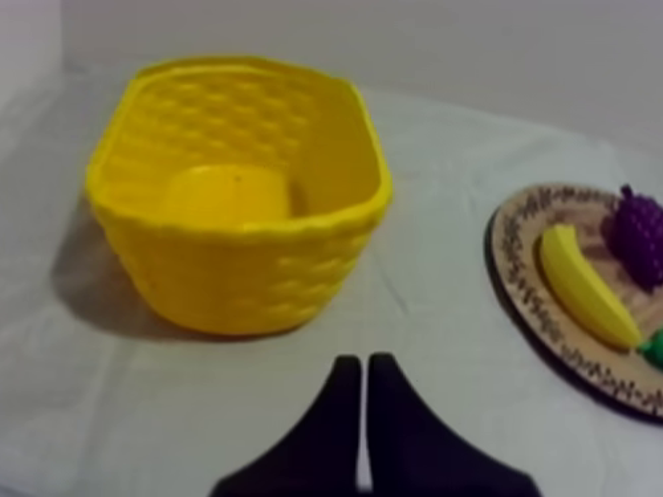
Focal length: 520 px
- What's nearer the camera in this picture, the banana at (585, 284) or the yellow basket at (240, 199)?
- the banana
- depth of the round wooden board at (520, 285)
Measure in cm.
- 40.7 cm
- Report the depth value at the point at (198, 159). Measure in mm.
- 465 mm
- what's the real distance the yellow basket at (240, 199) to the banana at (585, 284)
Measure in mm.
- 307 mm
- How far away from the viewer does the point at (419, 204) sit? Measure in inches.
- 19.3 in
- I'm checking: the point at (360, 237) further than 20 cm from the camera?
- yes
